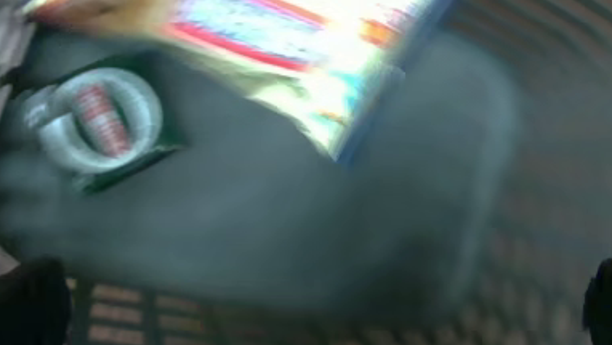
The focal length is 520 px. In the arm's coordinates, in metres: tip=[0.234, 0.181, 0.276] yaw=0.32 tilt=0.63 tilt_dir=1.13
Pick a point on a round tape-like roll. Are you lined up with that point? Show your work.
Round tape-like roll: at (103, 119)
Where the gripper would land if it went straight down: (148, 156)
Gap right in the picture ≈ -0.025 m
Gap up in the picture ≈ 0.022 m
Picture right, in the arm's axes = (cos(yaw), sin(yaw)) = (cos(0.32), sin(0.32)) = (0.949, 0.315)
Picture up, in the arm's axes = (-sin(yaw), cos(yaw)) = (-0.315, 0.949)
Move = gap right · picture right + gap up · picture up = -0.025 · (0.949, 0.315) + 0.022 · (-0.315, 0.949) = (-0.031, 0.013) m
New position = tip + move = (0.234, 0.181) + (-0.031, 0.013) = (0.203, 0.194) m
Length of the move = √((-0.031)² + 0.013²) = 0.034 m
Lined up (within 0.02 m)? 0.034 ≥ 0.02, so no
